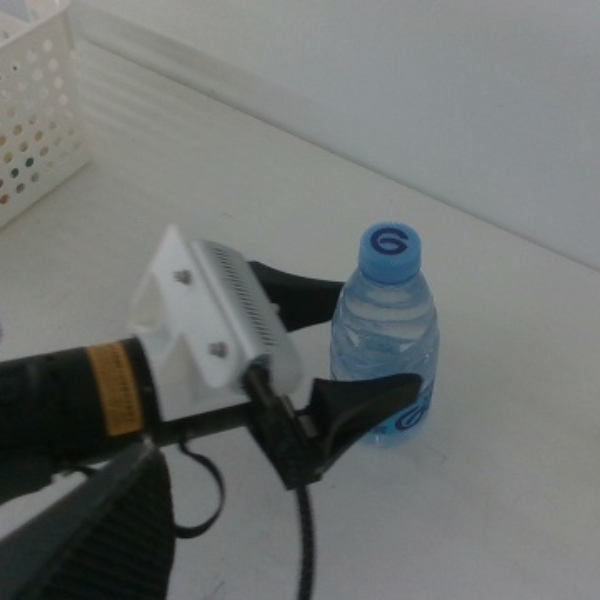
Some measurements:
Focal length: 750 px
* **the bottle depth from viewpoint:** 399 mm
